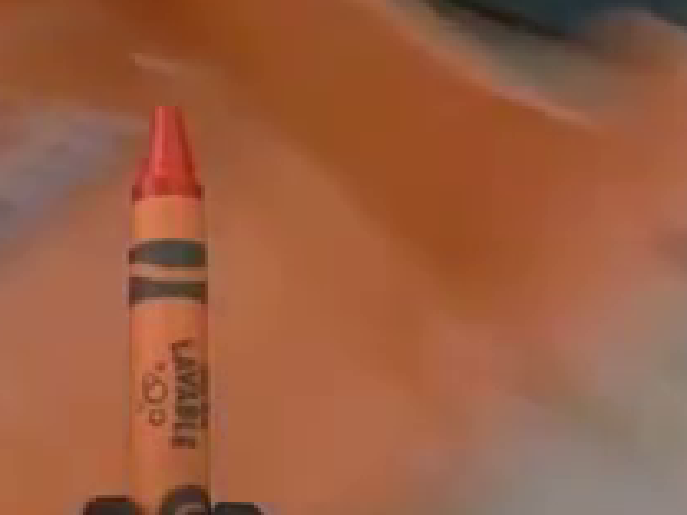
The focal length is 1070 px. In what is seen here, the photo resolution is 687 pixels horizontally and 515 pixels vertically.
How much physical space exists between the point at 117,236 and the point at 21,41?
0.314 feet

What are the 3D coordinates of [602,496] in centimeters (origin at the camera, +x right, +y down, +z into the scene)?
(6.8, 6.6, 31.0)

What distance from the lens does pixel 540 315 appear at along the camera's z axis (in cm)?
29.4

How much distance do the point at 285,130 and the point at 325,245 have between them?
4.1cm

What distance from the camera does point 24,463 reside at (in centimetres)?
28.9

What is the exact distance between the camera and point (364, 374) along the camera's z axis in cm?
31.9

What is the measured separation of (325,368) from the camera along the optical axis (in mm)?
319

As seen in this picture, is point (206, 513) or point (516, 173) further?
point (516, 173)

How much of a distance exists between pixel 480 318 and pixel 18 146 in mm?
160

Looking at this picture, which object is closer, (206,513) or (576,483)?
(206,513)

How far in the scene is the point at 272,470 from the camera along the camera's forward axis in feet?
0.976

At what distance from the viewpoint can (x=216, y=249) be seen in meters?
0.340

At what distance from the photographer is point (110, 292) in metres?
0.326

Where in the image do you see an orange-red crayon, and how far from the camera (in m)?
(163, 424), 0.096 m

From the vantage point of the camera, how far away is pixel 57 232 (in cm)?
33.7

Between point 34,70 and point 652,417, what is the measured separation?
0.229 meters

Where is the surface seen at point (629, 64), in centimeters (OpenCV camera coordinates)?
(9.3, -6.4, 40.5)

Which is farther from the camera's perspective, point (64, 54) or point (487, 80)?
point (64, 54)
